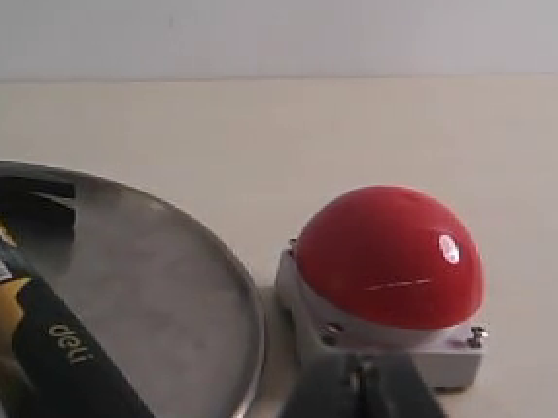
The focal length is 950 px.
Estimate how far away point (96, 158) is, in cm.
57.9
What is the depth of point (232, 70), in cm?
71.5
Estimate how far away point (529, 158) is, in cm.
68.6
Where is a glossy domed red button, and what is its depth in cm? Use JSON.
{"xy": [382, 251], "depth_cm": 43.9}
